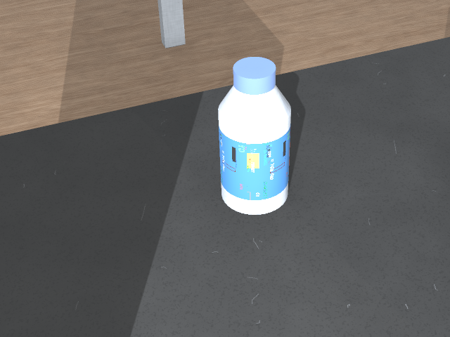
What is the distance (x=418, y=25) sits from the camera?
2193mm

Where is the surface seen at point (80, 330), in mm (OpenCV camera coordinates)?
(-95, 107, 459)

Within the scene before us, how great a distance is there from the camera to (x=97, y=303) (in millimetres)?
477

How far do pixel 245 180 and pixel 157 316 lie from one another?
122 mm

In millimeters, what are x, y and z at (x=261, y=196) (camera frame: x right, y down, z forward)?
(28, 21, 530)

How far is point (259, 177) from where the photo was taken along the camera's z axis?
1.697 feet

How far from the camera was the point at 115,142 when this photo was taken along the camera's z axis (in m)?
0.619

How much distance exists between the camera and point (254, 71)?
0.484 m

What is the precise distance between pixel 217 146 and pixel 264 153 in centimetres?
11.3

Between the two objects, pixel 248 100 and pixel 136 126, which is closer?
pixel 248 100

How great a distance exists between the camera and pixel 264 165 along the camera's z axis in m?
0.511

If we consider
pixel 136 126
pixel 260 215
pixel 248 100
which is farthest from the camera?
pixel 136 126

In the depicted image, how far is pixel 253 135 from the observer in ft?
1.618

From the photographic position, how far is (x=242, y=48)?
6.924 ft

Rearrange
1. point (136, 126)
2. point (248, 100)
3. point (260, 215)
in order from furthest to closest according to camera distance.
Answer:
point (136, 126), point (260, 215), point (248, 100)

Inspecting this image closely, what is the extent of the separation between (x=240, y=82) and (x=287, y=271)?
0.137 m

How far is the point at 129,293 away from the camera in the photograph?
483mm

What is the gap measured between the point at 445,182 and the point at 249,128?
182mm

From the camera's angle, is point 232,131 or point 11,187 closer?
point 232,131

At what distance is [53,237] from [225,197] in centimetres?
13.5

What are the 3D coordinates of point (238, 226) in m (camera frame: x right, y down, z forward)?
(0.010, 0.044, 0.532)

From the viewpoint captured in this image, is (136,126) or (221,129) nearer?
(221,129)

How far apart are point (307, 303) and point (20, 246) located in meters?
0.217
